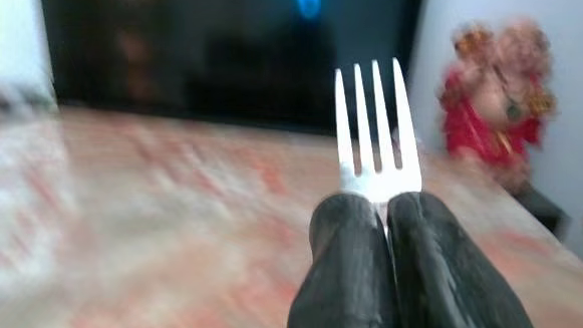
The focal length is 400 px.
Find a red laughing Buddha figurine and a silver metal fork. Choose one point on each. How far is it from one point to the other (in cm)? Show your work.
Red laughing Buddha figurine: at (498, 77), depth: about 80.1 cm
Silver metal fork: at (377, 187), depth: about 10.8 cm
Offset across the image: about 45.5 cm
Depth offset = 80.1 - 10.8 = 69.3 cm
Straight-line distance = sqrt(offset across the image^2 + depth offset^2) = sqrt(45.5^2 + 69.3^2) = 82.9 cm
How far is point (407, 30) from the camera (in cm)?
81.5
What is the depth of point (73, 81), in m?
0.869
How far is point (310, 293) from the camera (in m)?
0.065
